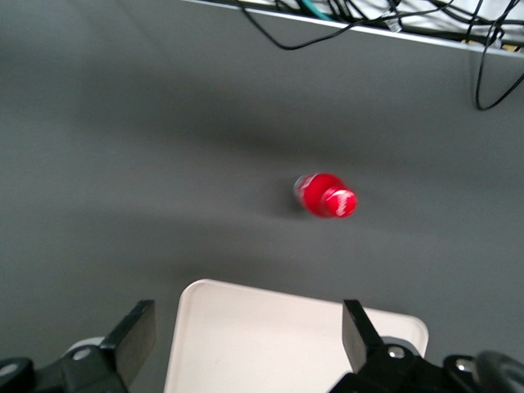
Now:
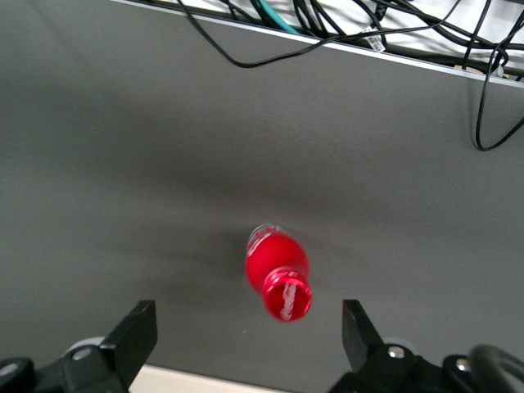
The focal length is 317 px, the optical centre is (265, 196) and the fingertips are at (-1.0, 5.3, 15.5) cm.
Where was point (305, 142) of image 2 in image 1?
[337, 108]
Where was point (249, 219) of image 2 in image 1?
[294, 171]
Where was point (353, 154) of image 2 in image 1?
[375, 116]
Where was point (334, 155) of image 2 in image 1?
[360, 117]
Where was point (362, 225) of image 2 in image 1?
[383, 173]
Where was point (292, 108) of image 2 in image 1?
[326, 81]
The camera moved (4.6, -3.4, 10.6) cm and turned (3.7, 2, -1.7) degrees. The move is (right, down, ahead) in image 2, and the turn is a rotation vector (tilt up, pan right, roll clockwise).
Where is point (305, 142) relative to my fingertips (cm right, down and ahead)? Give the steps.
Match in image 1: (337, 108)
Lens distortion: small
Corrected for the turn = (337, 108) rotated by (-3.7, -2, 1.7) degrees = (327, 132)
Shift in x = 327 − 305 = 22 px
Pixels from centre = 327 − 265 = 62 px
Depth = (focal length × move right − pixels from centre × move ahead) / shift = (317 × 4.6 − 62 × 10.6) / 22 = (1458.2 − 657.2) / 22 = 801 / 22 = 36.4 cm
Right of the camera = (x − centre x) × depth / focal length = (305 − 265) × 36.4 / 317 = 4.6 cm
Down from the camera = (y − centre y) × depth / focal length = (142 − 196) × 36.4 / 317 = -6.2 cm
From the fingertips = (right, down, depth) − fingertips = (4.6, -6.2, 36.4) − (-1.0, 5.3, 15.5) = (5.6, -11.5, 20.9) cm
Between the fingers? no
